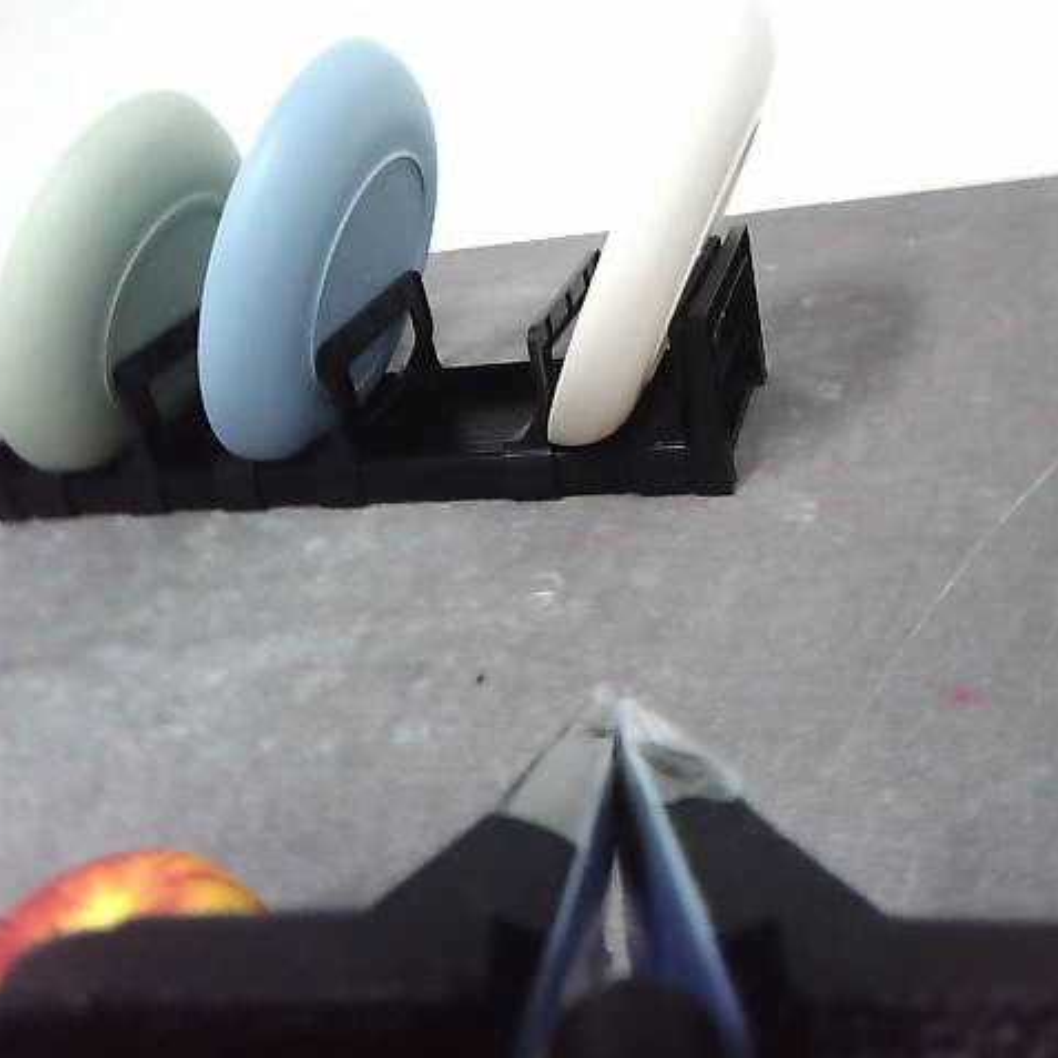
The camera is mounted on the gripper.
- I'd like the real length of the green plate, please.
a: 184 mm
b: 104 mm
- a: 184 mm
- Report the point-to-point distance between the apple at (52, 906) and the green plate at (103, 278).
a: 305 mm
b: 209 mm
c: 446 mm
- a: 305 mm
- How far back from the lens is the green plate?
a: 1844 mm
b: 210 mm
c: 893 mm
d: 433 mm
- d: 433 mm
